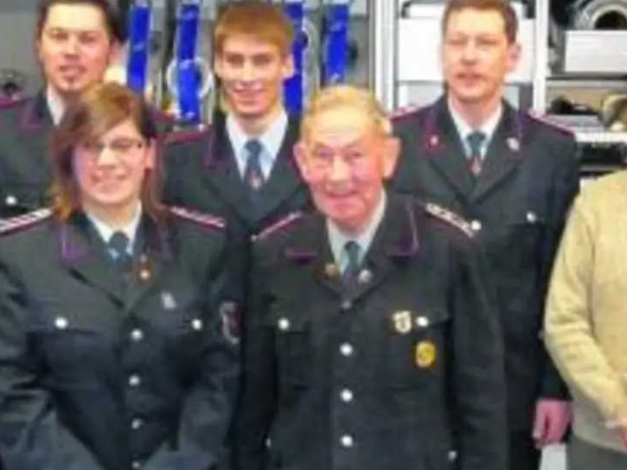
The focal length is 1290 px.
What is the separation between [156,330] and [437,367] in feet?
1.45

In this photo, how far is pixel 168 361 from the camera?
2.00 metres

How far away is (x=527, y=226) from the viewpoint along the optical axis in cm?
207

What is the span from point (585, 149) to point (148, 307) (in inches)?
29.8

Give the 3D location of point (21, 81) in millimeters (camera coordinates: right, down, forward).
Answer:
(-481, -253, 2151)

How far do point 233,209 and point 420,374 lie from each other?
396 mm

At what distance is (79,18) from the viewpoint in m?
2.13

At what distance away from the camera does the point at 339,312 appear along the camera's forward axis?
2.00m

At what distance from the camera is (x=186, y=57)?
2.19m

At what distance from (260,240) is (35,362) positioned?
396mm

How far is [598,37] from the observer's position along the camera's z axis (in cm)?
213

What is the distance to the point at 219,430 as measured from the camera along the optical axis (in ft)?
6.65

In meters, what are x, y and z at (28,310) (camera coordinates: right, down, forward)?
(-0.44, 0.12, 2.00)

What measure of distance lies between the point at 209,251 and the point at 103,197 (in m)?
0.18

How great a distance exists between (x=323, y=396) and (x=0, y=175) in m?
0.63

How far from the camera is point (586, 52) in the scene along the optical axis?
2130 mm

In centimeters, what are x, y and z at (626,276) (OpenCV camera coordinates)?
(49, 6, 201)

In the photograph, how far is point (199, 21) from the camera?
2.21 meters
